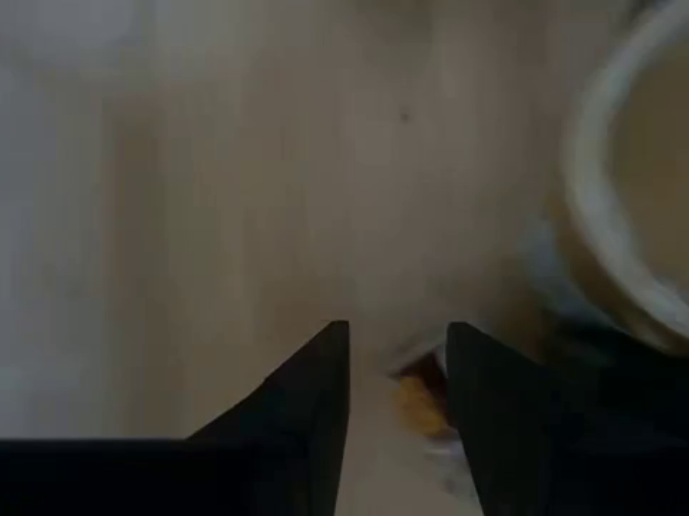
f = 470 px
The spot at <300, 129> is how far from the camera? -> 7.8 in, roughly.
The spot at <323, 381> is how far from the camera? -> 2.9 in, roughly.
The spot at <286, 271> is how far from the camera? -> 7.7 in, roughly.
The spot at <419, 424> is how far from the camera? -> 6.9 in, roughly.
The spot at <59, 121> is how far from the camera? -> 9.1 in, roughly.
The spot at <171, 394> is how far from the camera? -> 8.0 in, roughly.
